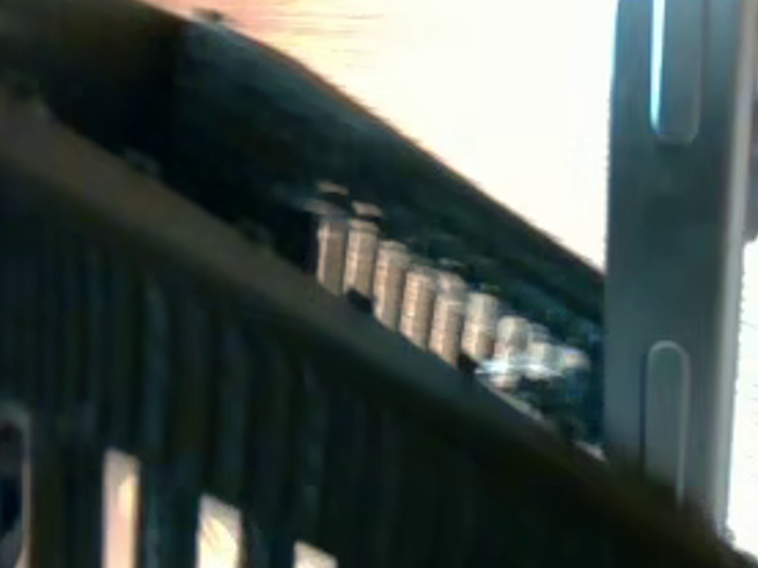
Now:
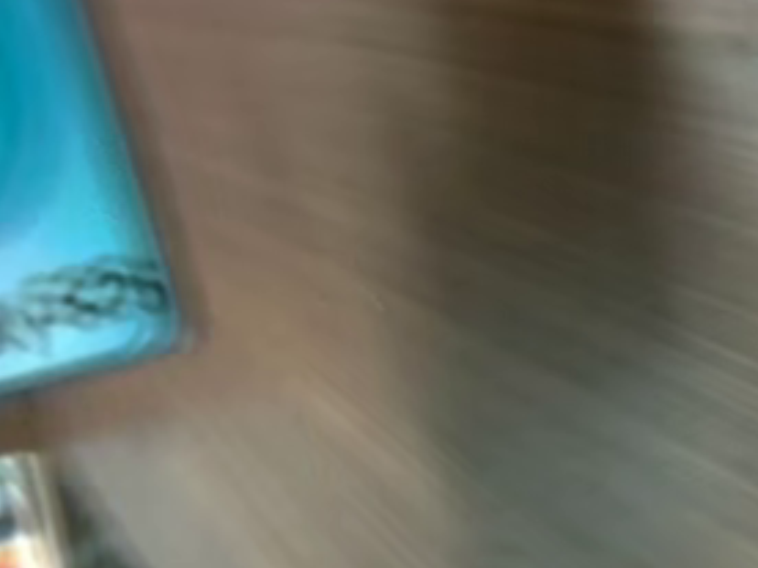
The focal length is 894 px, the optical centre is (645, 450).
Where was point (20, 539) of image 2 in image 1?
out of view
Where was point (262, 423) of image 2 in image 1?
out of view
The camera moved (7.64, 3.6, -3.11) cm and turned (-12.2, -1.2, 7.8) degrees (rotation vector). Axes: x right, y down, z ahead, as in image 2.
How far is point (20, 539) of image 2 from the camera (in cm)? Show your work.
In image 1: out of view, so can't triangulate
Estimated depth ≈ 178.7 cm
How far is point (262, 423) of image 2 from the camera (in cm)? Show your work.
In image 1: out of view, so can't triangulate
Estimated depth ≈ 38.2 cm
